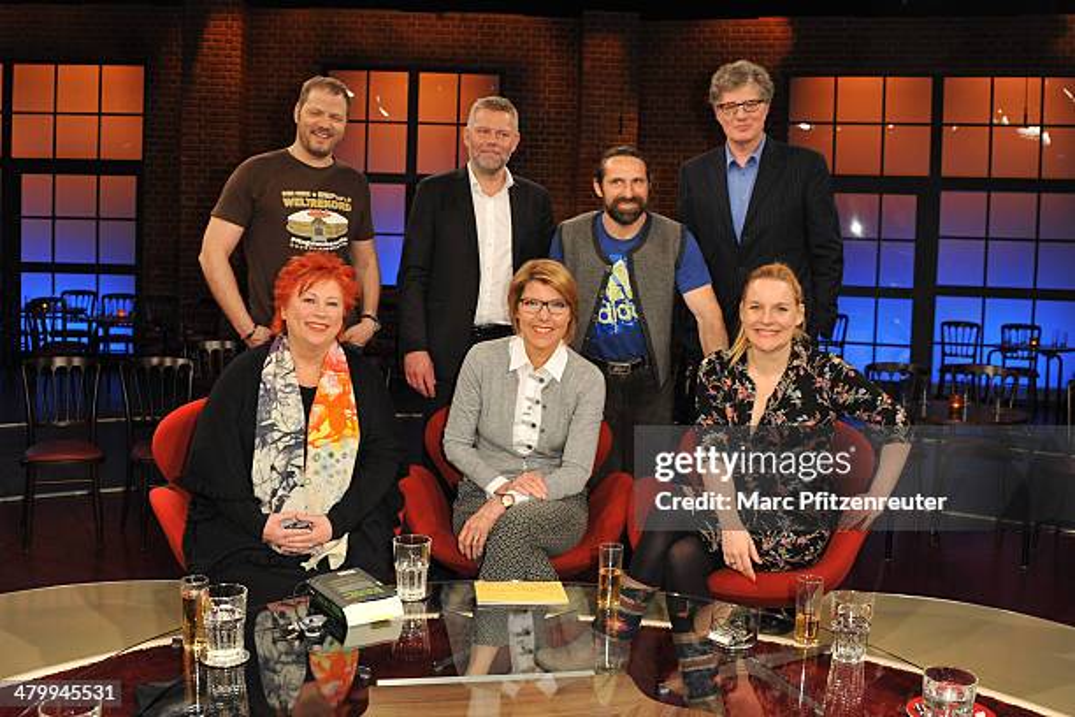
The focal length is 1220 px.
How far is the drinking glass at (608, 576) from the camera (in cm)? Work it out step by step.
Edge pixels: (611, 542), (609, 609)
Real span ≈ 16.1 cm
Apparent span = √((611 − 609)² + (609 − 542)²) = 67 px
Distance = focal length × real span / apparent span = 1220 × 16.1 / 67 = 293.2 cm
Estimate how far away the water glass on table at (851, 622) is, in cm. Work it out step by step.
Edge pixels: (853, 591), (845, 663)
Real span ≈ 15.8 cm
Apparent span = √((853 − 845)² + (663 − 591)²) = 72 px
Distance = focal length × real span / apparent span = 1220 × 15.8 / 72 = 267.7 cm
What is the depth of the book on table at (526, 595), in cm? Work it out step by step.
Edge pixels: (474, 593), (567, 593)
Real span ≈ 22.7 cm
Apparent span = 567 − 474 = 93 px
Distance = focal length × real span / apparent span = 1220 × 22.7 / 93 = 297.8 cm
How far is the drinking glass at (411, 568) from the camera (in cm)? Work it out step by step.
Edge pixels: (411, 533), (411, 603)
Real span ≈ 16.9 cm
Apparent span = 603 − 533 = 70 px
Distance = focal length × real span / apparent span = 1220 × 16.9 / 70 = 294.5 cm
